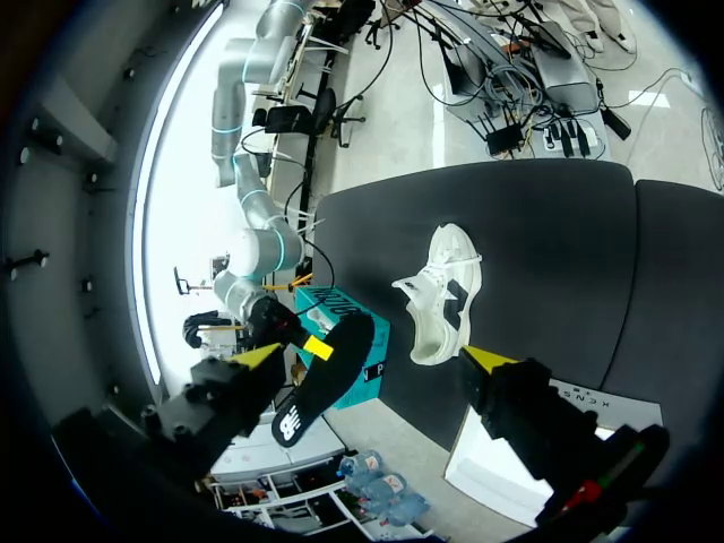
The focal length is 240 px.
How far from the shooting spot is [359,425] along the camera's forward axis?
2.263 metres

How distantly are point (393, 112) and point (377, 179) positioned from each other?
2.137ft

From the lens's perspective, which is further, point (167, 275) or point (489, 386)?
point (167, 275)

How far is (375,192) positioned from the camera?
747mm

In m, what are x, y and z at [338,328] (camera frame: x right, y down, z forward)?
(-0.044, 0.096, 0.355)

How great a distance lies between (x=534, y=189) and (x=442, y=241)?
0.210 meters

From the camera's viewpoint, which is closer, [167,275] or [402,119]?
[402,119]

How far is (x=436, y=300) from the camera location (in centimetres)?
41.8

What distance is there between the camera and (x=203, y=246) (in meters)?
2.650

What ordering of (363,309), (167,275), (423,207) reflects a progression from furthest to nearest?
(167,275) → (363,309) → (423,207)

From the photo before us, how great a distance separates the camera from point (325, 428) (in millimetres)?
2817

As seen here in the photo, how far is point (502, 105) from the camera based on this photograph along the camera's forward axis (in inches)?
32.73

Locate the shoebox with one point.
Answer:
[480,471]

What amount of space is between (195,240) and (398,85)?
3038 mm

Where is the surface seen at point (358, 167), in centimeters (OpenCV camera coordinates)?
(-9.6, -98.9, 227.0)

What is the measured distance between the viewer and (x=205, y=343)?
270.1 cm

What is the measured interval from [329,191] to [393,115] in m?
1.310

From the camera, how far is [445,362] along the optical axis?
1.662ft
